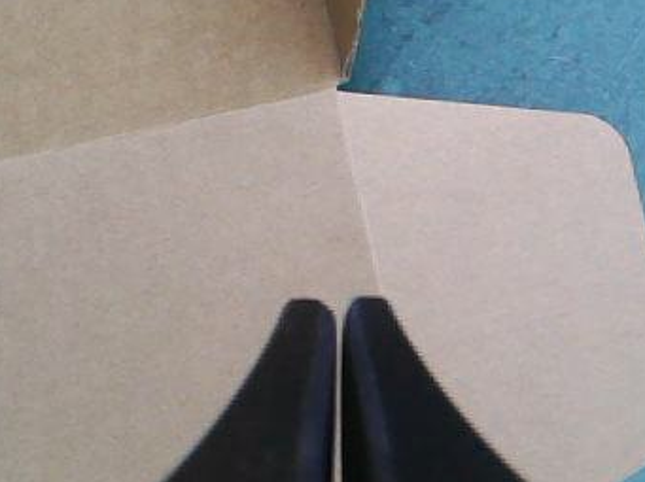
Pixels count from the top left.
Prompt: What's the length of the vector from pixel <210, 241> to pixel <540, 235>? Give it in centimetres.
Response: 12.2

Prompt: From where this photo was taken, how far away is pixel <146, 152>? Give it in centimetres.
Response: 34.7

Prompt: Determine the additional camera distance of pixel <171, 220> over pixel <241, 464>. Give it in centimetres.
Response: 26.1

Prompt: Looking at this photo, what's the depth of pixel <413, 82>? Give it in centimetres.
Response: 36.9

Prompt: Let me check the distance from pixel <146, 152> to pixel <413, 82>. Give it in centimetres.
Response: 10.9

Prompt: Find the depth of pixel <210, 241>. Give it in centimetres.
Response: 34.2

